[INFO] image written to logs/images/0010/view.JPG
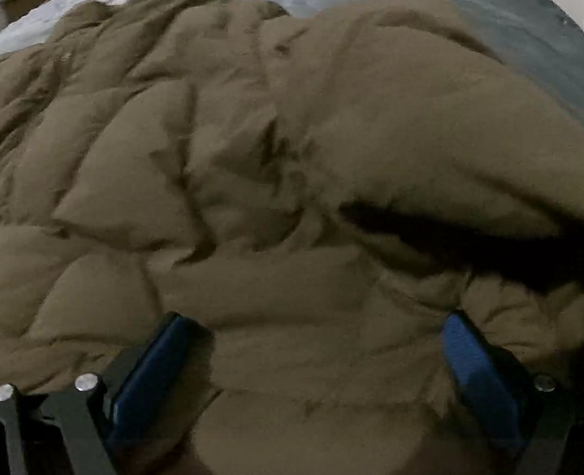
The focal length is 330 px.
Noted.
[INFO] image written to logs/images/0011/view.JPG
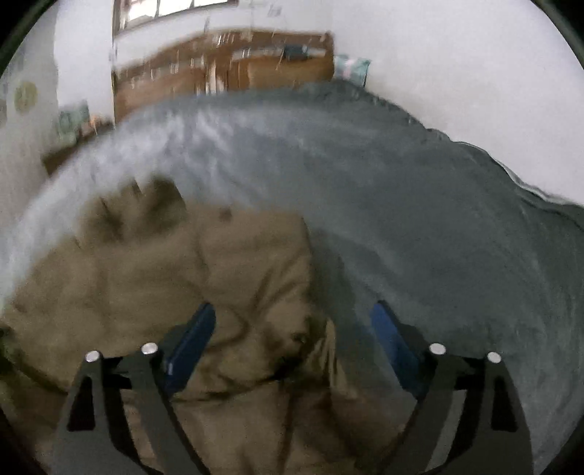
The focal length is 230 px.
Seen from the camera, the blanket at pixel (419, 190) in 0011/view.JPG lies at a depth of 389 millimeters.
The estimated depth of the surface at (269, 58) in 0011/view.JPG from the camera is 1303 millimeters.
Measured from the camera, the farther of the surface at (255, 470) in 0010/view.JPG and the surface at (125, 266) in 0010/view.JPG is the surface at (125, 266) in 0010/view.JPG.
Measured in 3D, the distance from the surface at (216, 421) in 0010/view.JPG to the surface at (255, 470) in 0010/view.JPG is 21 millimeters.
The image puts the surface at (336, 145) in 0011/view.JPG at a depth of 553 millimeters.
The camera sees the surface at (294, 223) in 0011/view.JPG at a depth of 217 millimeters.
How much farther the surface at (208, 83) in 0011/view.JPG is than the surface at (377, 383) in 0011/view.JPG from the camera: 1118 millimeters.
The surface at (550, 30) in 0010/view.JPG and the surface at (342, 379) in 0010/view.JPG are 818 millimeters apart.
